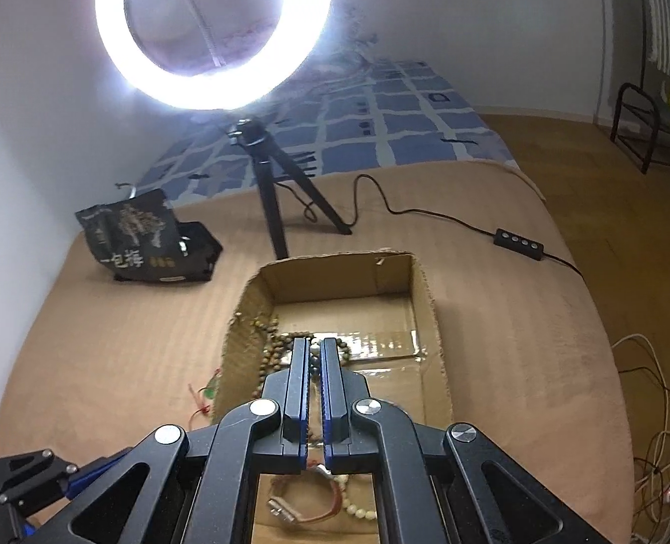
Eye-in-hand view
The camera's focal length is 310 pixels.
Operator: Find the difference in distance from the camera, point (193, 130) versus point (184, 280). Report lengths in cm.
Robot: 56.5 cm
